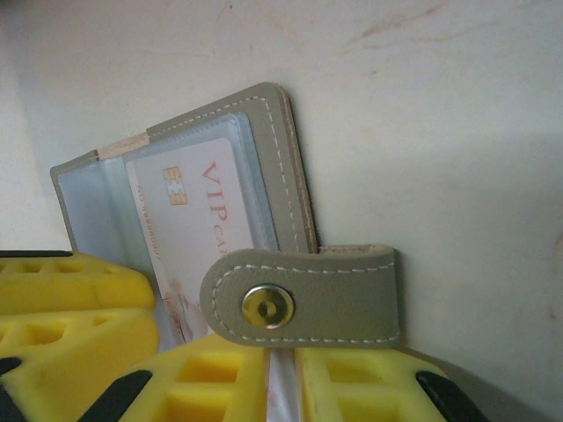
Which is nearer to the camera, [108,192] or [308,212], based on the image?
[308,212]

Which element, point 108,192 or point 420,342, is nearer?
point 420,342

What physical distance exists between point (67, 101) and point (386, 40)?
0.506ft

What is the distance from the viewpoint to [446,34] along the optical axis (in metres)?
0.06

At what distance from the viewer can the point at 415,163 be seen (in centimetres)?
6.5

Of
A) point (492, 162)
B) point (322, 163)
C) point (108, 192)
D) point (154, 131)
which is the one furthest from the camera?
point (108, 192)

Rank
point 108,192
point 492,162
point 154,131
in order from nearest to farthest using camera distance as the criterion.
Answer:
point 492,162 < point 154,131 < point 108,192

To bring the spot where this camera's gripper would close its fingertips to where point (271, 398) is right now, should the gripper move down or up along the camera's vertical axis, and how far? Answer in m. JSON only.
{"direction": "down", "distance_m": 0.022}

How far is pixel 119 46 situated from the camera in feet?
0.39

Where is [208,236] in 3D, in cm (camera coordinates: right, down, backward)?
(-2.1, 0.7, -10.2)

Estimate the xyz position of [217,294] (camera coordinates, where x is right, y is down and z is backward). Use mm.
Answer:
(-13, 17, -71)

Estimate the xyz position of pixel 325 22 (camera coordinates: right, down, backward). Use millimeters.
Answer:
(9, -38, -69)

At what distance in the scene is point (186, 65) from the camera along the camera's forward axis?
0.10 meters

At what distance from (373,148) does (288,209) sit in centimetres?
2.4

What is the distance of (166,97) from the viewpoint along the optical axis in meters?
0.11

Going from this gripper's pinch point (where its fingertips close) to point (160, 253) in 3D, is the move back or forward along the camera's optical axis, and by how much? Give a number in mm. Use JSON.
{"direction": "forward", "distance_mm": 30}

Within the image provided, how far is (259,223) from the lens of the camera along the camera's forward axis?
88mm

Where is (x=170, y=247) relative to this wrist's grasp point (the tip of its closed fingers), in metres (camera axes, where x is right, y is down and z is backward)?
(-0.039, -0.021, -0.024)

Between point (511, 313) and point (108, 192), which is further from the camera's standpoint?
point (108, 192)

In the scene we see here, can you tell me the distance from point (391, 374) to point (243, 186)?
5.3cm

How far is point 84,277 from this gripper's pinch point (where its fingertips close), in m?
0.07

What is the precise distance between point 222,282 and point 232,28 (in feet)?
0.20

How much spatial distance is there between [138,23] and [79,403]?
110 mm

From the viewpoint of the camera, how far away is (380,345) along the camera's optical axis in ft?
0.23

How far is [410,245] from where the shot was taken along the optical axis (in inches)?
2.73

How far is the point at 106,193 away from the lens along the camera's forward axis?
14.2 cm

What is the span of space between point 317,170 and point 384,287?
2.9cm
